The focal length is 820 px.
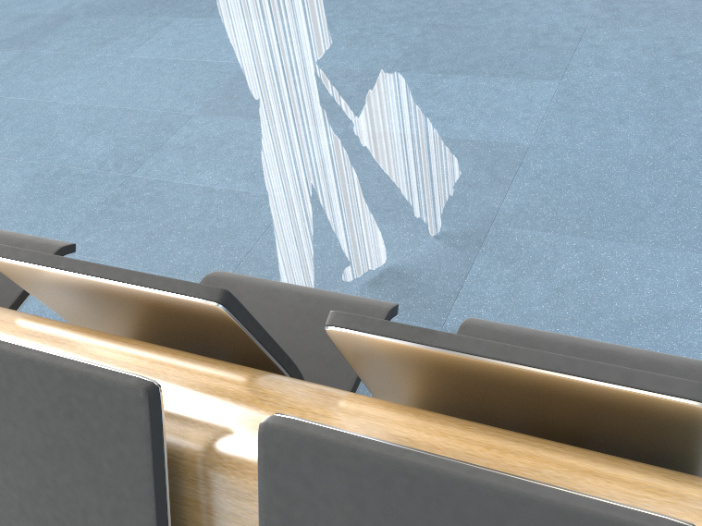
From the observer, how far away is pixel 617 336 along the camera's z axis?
2.22m

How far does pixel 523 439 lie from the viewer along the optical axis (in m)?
1.06

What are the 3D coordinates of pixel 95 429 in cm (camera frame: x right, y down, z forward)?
(-35, 23, 111)

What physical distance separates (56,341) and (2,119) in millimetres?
2920

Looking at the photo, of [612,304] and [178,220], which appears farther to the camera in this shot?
[178,220]

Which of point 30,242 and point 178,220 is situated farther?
point 178,220

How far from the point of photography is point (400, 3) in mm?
4213

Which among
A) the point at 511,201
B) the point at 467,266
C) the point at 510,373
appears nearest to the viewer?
the point at 510,373

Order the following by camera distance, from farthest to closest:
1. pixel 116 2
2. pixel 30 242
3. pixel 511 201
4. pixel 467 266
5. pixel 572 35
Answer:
1. pixel 116 2
2. pixel 572 35
3. pixel 511 201
4. pixel 467 266
5. pixel 30 242

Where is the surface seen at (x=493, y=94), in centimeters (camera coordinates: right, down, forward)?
(57, -68, 333)

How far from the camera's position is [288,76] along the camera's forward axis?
204cm

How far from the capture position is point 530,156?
295 centimetres

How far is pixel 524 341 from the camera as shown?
5.54 ft

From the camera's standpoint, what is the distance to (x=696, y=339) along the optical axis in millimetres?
2175

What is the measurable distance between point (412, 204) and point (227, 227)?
2.34 ft

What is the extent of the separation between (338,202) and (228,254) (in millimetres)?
576

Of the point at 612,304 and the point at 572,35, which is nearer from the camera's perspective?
the point at 612,304

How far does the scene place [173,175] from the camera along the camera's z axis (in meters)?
3.21

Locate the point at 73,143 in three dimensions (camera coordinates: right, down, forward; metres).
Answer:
(-1.22, -0.52, 3.55)

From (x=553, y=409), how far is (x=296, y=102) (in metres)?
1.23

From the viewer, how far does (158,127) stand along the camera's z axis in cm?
355

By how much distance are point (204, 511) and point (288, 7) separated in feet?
4.10

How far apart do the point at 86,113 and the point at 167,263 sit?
137 centimetres
